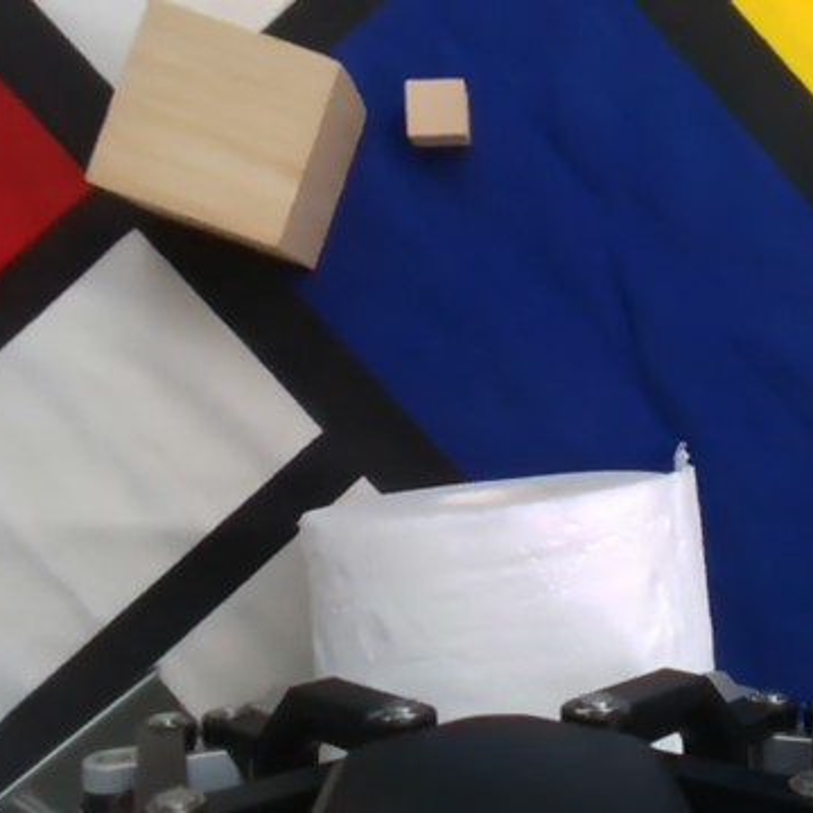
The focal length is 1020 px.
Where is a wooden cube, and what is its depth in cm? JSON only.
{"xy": [224, 129], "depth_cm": 30.4}
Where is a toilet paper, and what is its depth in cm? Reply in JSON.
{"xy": [509, 592], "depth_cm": 21.4}
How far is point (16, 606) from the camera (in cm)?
35.8
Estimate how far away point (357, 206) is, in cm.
36.2
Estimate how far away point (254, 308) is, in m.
0.36
